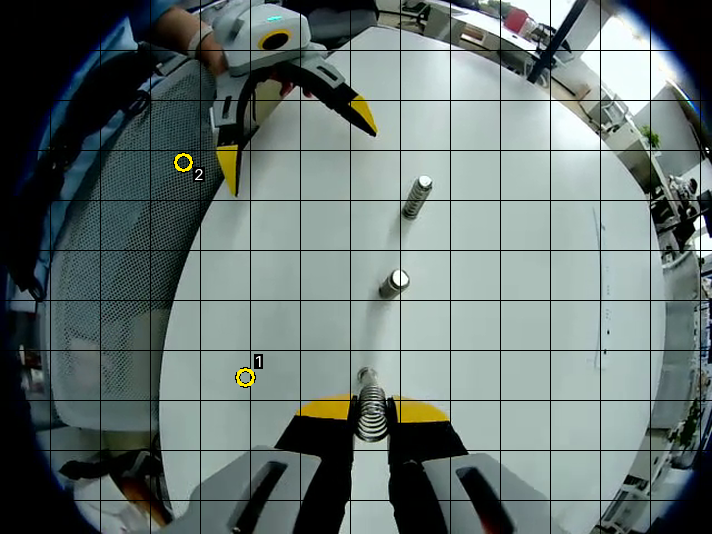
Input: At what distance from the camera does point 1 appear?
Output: about 19.2 centimetres
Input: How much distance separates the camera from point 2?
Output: about 19.9 centimetres
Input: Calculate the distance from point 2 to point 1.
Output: about 26.4 centimetres
